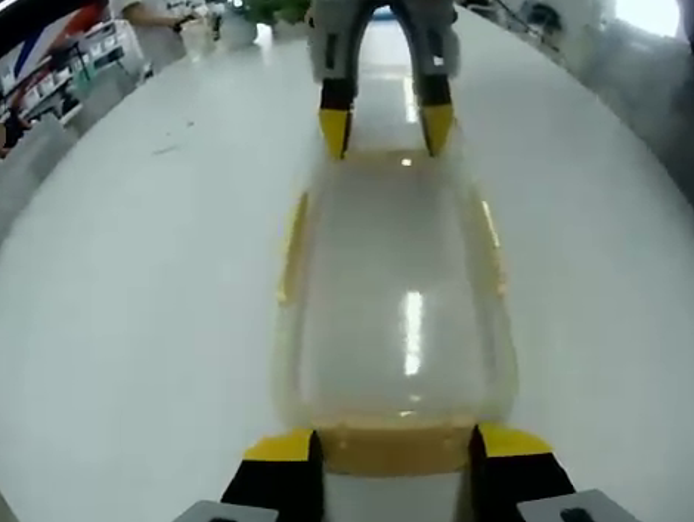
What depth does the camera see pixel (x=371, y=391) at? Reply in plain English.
Pixel (x=371, y=391) is at a depth of 12.7 centimeters.
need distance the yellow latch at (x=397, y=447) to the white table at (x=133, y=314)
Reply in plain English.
The 3D distance between the yellow latch at (x=397, y=447) and the white table at (x=133, y=314) comes to 18.6 centimeters.
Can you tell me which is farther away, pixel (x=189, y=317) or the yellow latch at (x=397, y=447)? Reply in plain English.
In terms of distance to the camera, between pixel (x=189, y=317) and the yellow latch at (x=397, y=447) the larger belongs to pixel (x=189, y=317).
